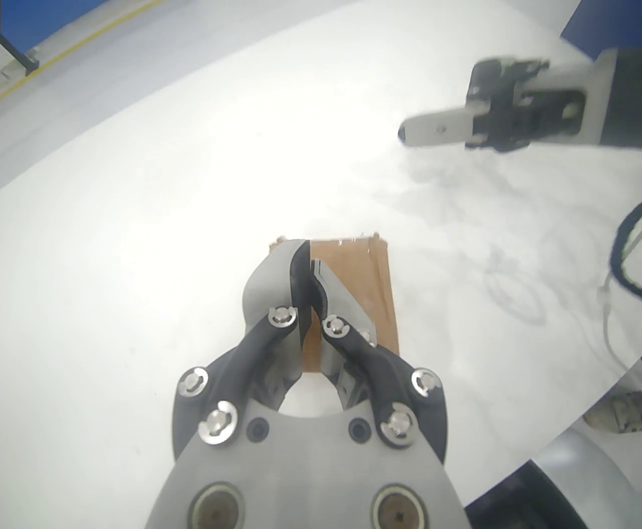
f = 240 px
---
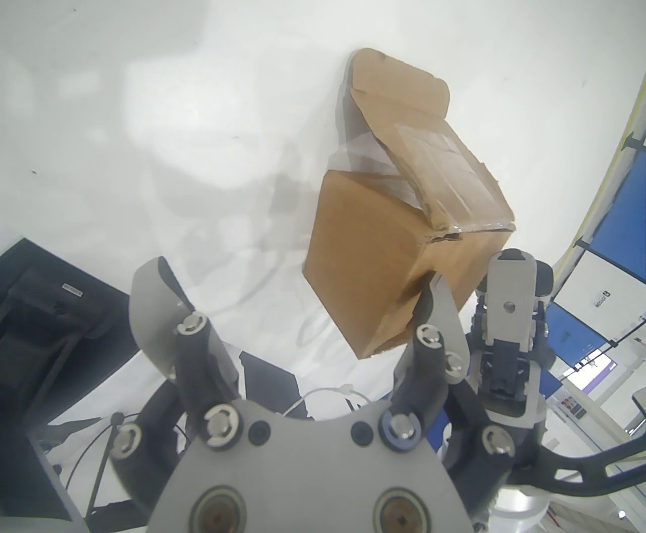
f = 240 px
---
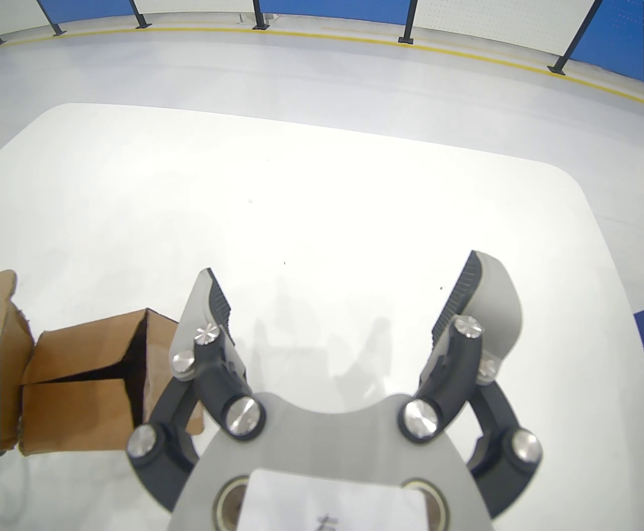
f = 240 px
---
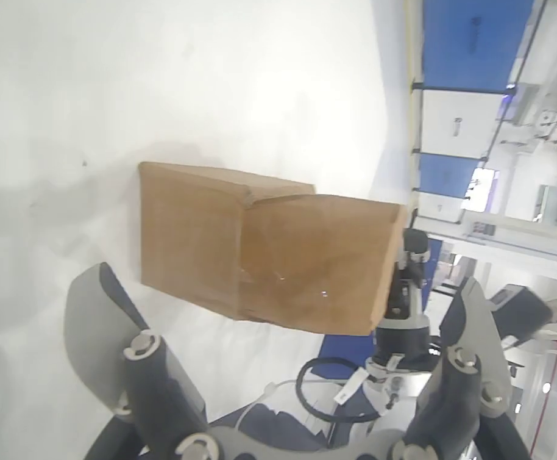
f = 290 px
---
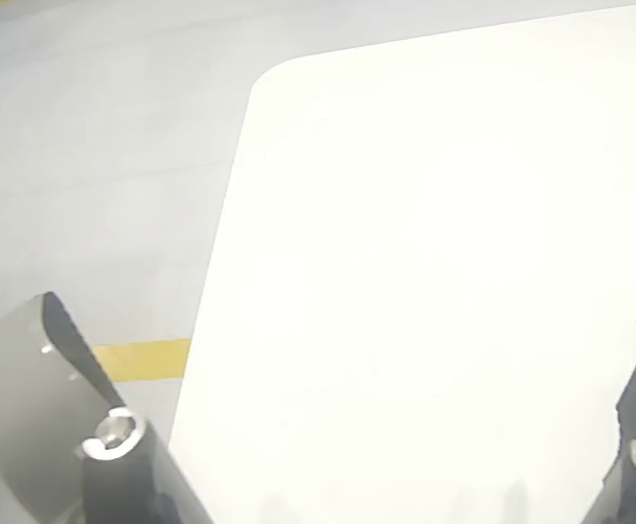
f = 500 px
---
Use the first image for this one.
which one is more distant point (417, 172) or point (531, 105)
The more distant is point (417, 172).
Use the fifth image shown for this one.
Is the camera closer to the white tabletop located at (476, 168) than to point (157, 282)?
Yes.
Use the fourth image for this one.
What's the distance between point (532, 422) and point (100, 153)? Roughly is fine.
I'd say 1046 cm.
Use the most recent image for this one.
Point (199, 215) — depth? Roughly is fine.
Roughly 157 cm.
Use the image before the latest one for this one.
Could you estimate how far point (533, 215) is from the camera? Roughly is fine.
Roughly 605 cm.
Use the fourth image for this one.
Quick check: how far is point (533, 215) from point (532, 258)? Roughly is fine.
It's about 128 cm.
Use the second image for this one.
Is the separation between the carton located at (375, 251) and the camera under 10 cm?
No.
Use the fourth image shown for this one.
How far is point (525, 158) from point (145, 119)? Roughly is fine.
About 864 cm, straight-line.
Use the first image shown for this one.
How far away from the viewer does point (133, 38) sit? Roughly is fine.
Depth: 162 cm.
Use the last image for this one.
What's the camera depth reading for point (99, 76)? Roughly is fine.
225 cm or so.
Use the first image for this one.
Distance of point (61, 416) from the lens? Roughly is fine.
About 22 cm from the camera.
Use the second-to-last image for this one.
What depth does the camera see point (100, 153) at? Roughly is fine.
Looks like 17 cm.
